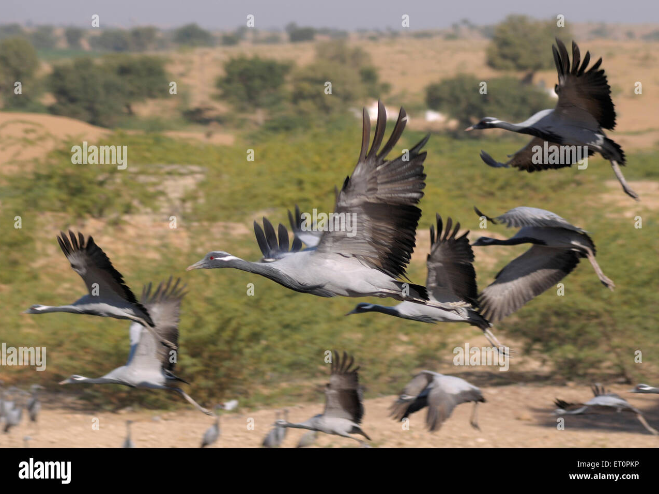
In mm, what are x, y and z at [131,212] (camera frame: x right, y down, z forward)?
(-3565, -617, 14629)

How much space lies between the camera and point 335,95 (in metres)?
46.8

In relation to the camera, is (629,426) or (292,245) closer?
(292,245)

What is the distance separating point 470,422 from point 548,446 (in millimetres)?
918

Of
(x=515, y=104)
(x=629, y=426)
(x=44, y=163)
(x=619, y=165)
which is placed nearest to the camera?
(x=619, y=165)

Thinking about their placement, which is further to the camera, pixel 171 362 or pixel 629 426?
pixel 629 426

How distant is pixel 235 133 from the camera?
39.2 m

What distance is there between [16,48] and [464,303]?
144ft

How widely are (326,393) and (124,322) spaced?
443cm

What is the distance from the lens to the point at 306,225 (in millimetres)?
8984

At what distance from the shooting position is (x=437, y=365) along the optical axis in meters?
12.1

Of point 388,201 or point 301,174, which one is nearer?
point 388,201

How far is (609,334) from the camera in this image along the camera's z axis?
11871 mm

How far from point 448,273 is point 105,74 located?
39.9m

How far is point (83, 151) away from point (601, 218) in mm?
9056

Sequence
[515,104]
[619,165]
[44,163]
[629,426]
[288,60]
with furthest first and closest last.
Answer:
[288,60], [515,104], [44,163], [629,426], [619,165]

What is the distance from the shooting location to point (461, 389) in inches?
309

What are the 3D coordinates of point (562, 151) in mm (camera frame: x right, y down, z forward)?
(2168, -889, 7596)

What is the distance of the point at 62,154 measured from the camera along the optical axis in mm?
14886

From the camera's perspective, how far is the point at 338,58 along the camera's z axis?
2404 inches

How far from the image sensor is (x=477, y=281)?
13.1 meters

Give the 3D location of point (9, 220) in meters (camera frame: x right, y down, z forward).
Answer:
(-5.07, -0.41, 12.90)

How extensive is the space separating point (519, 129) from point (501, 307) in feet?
7.04
